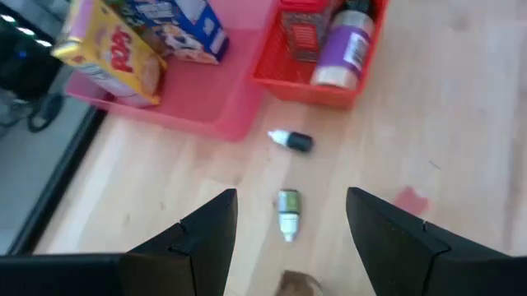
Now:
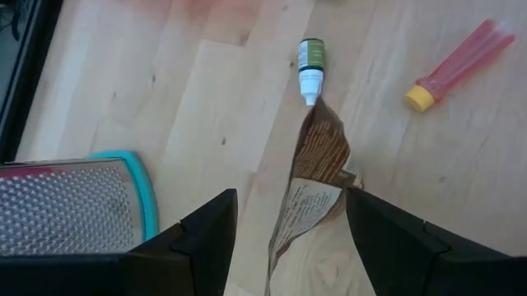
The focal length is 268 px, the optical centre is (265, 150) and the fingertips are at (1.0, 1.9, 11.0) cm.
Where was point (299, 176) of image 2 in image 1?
out of view
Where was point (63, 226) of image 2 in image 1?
out of view
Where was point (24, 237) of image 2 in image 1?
out of view
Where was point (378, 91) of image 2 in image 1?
[341, 227]
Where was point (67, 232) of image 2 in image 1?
out of view
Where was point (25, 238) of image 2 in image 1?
out of view
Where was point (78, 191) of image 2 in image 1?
out of view
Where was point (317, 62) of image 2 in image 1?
[293, 208]
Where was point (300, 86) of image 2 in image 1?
[280, 226]
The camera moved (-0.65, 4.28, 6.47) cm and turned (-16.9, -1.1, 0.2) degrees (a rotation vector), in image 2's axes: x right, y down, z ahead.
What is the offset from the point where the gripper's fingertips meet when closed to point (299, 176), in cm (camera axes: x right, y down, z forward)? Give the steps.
In image 1: out of view, so can't triangulate
Depth ~ 11.5 cm
Right of the camera = (x - centre x) * depth / focal length = (299 - 265) * 11.5 / 268 = 1.5 cm
Down from the camera = (y - centre y) * depth / focal length = (176 - 150) * 11.5 / 268 = 1.1 cm
From the fingertips = (right, down, depth) - fingertips = (1.5, 1.1, 11.5) - (1.0, 1.9, 11.0) = (0.5, -0.8, 0.5) cm
Is that point where the fingertips would close? maybe
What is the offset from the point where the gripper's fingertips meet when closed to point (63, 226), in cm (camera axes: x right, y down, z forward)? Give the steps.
In image 1: out of view, so can't triangulate
Depth ~ 18.1 cm
Right of the camera ~ -13.8 cm
Down from the camera ~ 5.2 cm
From the fingertips = (right, down, depth) - fingertips = (-13.8, 5.2, 18.1) - (1.0, 1.9, 11.0) = (-14.8, 3.3, 7.1) cm
Is that point where the fingertips would close? no
